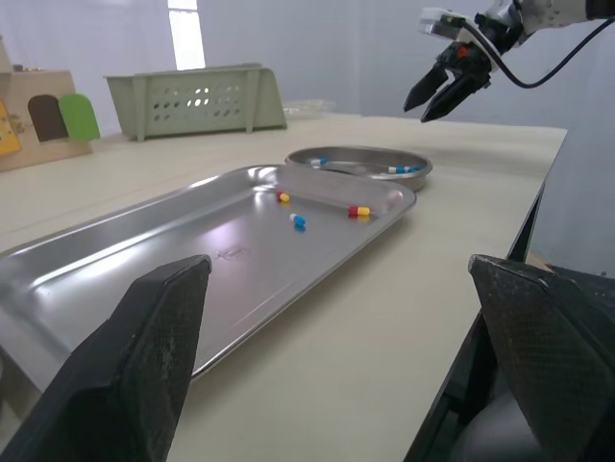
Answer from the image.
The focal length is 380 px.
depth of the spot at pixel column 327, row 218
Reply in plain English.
About 13.8 inches from the camera.

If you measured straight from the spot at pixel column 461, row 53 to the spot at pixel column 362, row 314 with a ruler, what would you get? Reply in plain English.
Straight line: 14.4 inches.

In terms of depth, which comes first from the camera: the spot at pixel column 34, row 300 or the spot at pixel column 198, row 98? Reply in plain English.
the spot at pixel column 34, row 300

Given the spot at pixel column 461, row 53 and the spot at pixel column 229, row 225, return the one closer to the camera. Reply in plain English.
the spot at pixel column 229, row 225

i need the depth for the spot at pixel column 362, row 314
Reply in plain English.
8.9 inches from the camera.

